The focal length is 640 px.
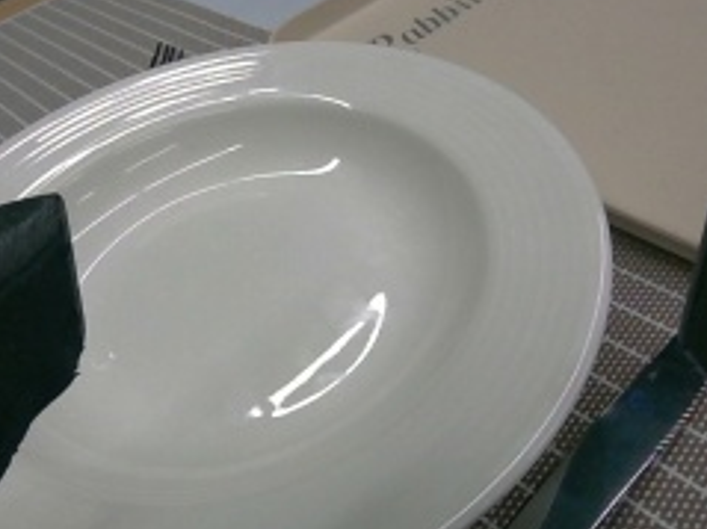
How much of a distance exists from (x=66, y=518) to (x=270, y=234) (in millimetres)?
111

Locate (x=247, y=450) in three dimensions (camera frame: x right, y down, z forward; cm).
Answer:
(-2.7, 4.8, 16.5)

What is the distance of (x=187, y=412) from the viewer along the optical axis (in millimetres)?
176

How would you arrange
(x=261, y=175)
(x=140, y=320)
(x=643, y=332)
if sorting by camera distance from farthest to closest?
1. (x=261, y=175)
2. (x=140, y=320)
3. (x=643, y=332)

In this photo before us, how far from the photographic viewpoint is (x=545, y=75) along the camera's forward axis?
0.271 metres

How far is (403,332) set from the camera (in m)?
0.183

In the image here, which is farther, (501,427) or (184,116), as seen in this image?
(184,116)

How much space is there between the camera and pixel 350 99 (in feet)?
0.769

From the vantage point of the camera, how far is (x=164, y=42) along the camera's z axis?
34.8cm

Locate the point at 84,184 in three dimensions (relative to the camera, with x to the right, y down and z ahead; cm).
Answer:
(-9.7, -2.9, 22.6)

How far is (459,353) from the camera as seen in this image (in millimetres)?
159

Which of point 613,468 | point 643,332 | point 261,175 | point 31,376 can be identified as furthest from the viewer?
point 261,175

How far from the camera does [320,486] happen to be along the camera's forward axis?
0.137 meters

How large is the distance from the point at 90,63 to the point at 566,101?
25.0 cm

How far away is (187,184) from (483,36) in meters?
0.158

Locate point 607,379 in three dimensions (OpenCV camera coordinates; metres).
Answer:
(0.067, 0.030, 0.172)

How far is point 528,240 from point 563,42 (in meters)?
0.154

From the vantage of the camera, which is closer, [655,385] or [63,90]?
[655,385]

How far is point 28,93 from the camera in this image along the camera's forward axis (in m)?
0.331

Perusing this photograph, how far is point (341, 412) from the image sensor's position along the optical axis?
16.8 centimetres

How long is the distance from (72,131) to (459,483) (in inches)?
7.46

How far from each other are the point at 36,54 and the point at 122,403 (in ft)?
0.887
